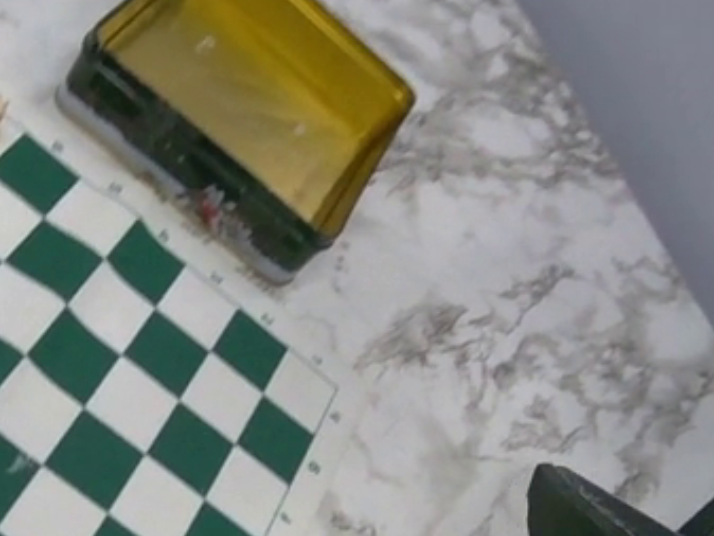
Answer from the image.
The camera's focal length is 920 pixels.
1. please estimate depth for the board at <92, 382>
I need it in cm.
43 cm.
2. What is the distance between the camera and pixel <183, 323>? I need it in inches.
19 in.
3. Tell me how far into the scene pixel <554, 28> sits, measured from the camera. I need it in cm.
92 cm.
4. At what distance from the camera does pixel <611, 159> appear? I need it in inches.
34 in.
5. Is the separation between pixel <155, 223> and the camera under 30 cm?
No.
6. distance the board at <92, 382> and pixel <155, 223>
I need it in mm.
109 mm.
